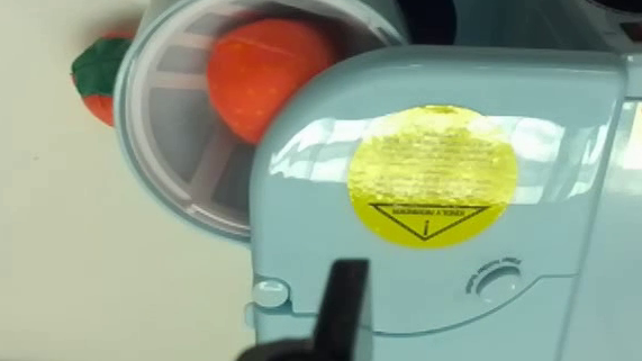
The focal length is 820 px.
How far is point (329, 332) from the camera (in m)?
0.128
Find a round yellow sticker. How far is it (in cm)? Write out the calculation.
Position in the image: (433, 163)
Edge pixels: (347, 177), (516, 177)
Size in the image = 516 − 347 = 169 px
Actual size ≈ 6.4 cm
Distance from the camera = focal length × actual size ÷ size in the image = 820 × 6.4 ÷ 169 = 31.1 cm
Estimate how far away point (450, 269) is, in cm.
33.9
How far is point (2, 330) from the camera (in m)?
0.596
